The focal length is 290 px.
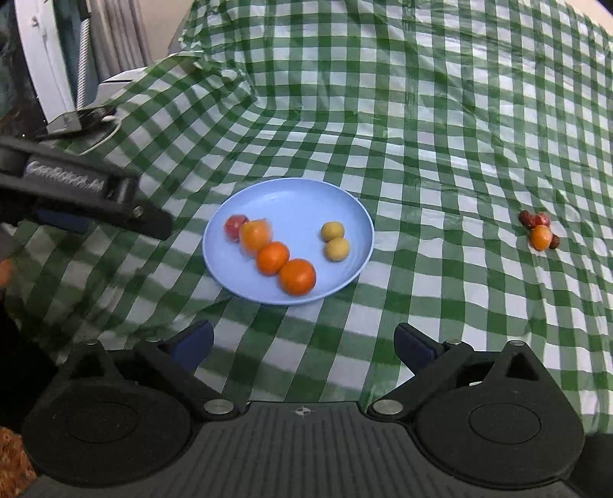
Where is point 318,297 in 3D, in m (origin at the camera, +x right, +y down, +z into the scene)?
(0.013, 0.039, 0.270)

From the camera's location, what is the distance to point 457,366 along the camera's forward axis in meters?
0.071

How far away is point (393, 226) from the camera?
35.7cm

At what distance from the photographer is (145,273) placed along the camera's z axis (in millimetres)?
312

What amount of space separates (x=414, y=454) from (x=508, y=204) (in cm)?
47.9

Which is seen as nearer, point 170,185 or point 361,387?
point 361,387

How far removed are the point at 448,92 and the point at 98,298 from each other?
68.2 centimetres

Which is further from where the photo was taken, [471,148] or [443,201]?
[471,148]

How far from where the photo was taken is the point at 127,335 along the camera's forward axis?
25.7cm

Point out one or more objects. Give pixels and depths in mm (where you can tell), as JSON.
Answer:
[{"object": "white appliance", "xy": [38, 58]}, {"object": "loose orange", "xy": [540, 236], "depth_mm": 312}]

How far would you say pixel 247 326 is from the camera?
278mm

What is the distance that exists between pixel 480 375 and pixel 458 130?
553 millimetres

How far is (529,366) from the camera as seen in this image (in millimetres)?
64

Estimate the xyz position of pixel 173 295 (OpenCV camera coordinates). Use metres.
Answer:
(-0.148, 0.045, 0.297)

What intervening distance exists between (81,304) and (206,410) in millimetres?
300

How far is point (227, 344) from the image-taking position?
0.866 feet

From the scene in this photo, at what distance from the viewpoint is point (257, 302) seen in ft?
0.895

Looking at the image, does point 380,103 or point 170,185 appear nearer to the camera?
point 170,185
